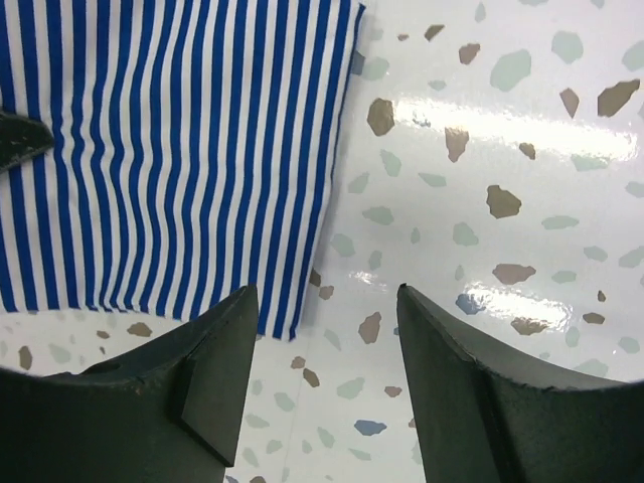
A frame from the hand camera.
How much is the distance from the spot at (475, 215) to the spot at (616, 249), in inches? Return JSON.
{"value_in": 2.8}
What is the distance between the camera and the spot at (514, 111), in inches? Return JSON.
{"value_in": 7.7}
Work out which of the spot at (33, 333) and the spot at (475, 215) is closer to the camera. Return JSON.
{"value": "spot at (475, 215)"}
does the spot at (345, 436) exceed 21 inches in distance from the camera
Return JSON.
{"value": false}
